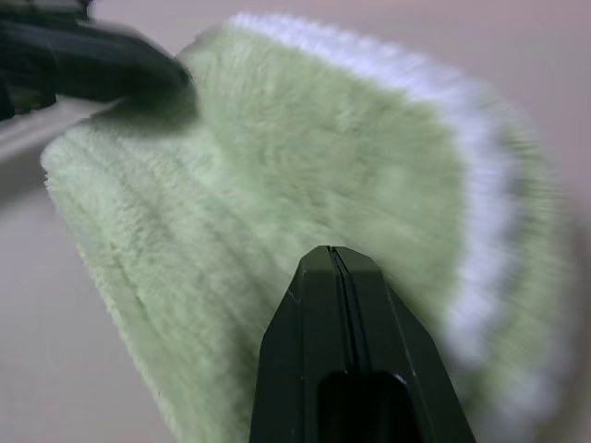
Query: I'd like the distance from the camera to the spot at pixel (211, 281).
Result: 9 cm.
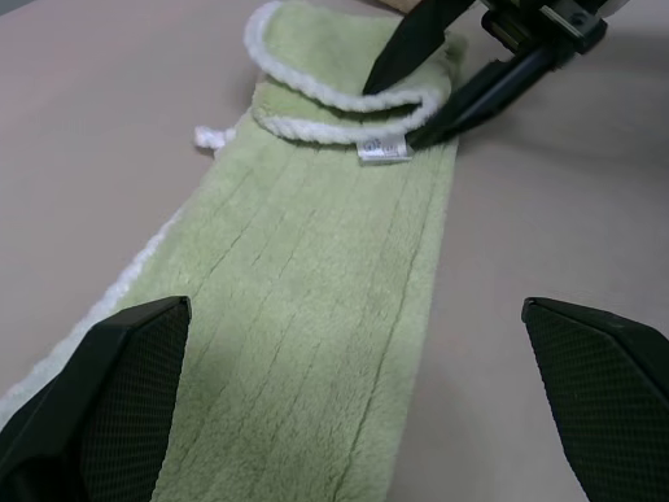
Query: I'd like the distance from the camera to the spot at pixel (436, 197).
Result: 24 cm.
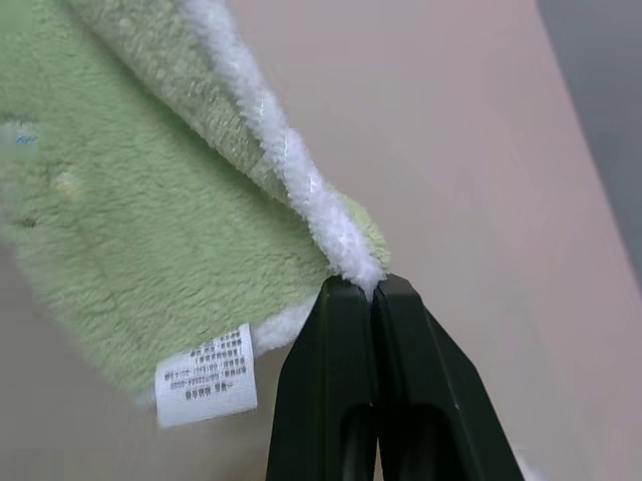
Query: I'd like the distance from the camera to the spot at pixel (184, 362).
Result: 10 cm.
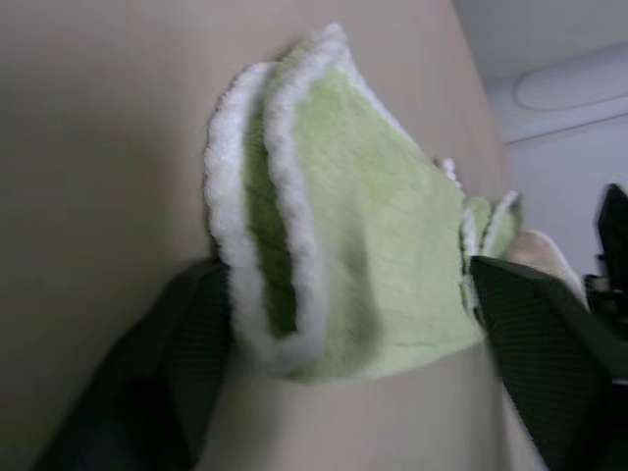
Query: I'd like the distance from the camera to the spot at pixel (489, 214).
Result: 31 cm.
